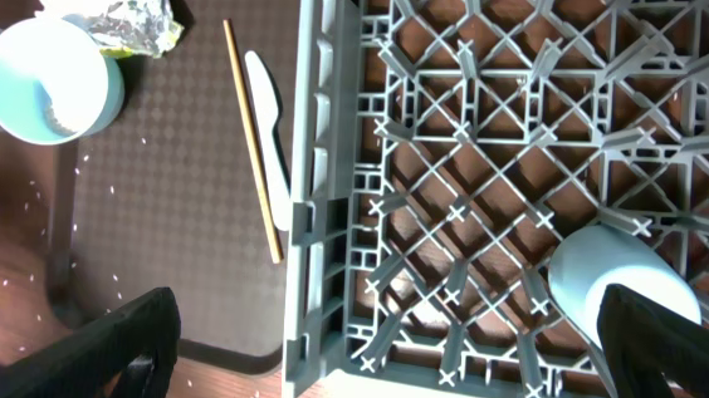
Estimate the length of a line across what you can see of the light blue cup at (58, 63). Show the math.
Physical size ≈ 12.2 cm
Edge pixels: (58, 19), (58, 143)
Size in the image = 143 - 19 = 124 px
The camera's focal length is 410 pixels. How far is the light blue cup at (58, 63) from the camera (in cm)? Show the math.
Depth = focal length * physical size / size in the image = 410 * 12.2 / 124 = 40.3 cm
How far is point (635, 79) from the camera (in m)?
0.308
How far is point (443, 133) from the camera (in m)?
0.343
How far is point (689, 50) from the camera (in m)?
0.295
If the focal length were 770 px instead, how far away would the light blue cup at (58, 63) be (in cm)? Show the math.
Depth = focal length * physical size / size in the image = 770 * 12.2 / 124 = 75.8 cm
